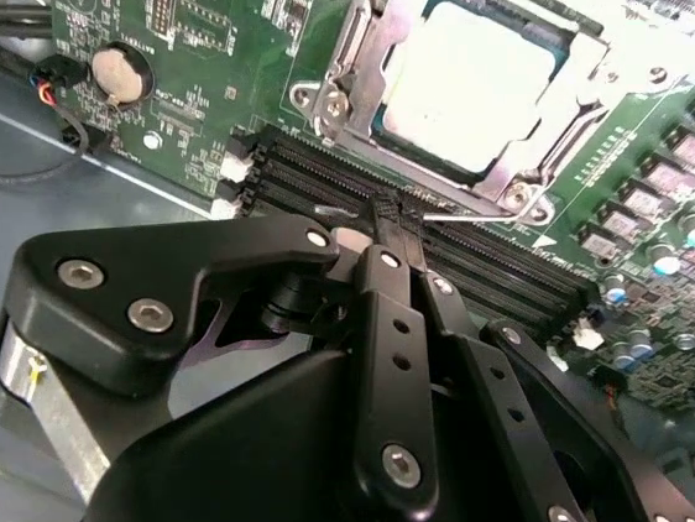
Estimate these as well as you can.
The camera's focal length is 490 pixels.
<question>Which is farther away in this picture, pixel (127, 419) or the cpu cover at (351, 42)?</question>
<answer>The cpu cover at (351, 42).</answer>
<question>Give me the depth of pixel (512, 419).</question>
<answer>0.081m.</answer>
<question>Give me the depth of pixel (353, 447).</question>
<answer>0.063m.</answer>
